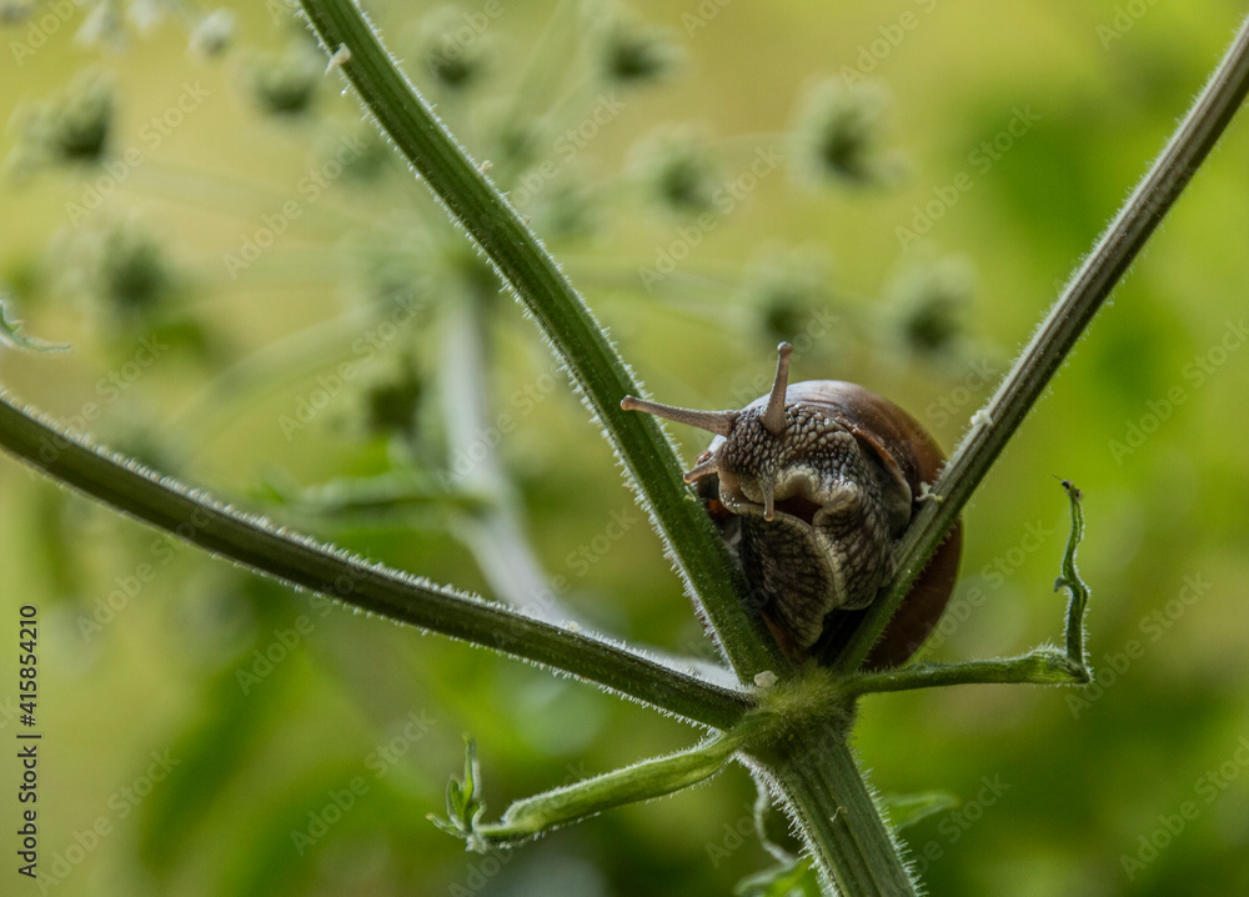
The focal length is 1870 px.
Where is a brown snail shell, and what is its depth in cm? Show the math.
Position in the image: (821, 511)
Edges: (758, 399), (908, 656)
Size in the image = sqrt((908 - 758)^2 + (656 - 399)^2) = 298 px
Real size ≈ 3.4 cm
Depth = focal length * real size / size in the image = 1870 * 3.4 / 298 = 21.3 cm
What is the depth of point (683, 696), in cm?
20.1
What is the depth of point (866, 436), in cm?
21.4
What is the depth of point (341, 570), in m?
0.19
